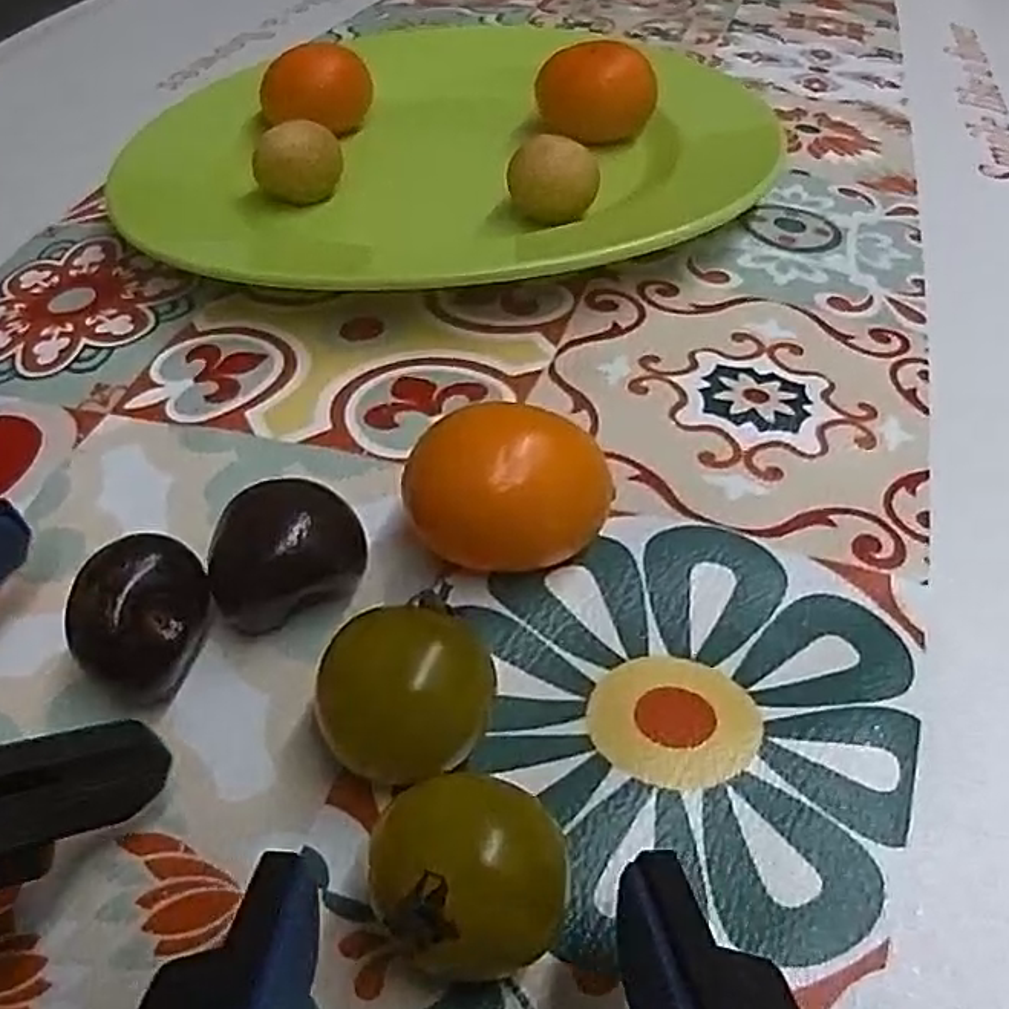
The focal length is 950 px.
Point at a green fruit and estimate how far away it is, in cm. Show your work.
Position in the image: (406, 675)
Opposite edges: (316, 693), (493, 693)
Apparent size = 493 − 316 = 177 px
Real size ≈ 2.7 cm
Depth = focal length × real size ÷ apparent size = 950 × 2.7 ÷ 177 = 14.5 cm
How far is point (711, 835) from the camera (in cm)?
14.1
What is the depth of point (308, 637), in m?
0.169
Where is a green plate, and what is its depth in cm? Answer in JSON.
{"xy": [423, 213], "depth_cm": 26.0}
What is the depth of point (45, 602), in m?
0.180
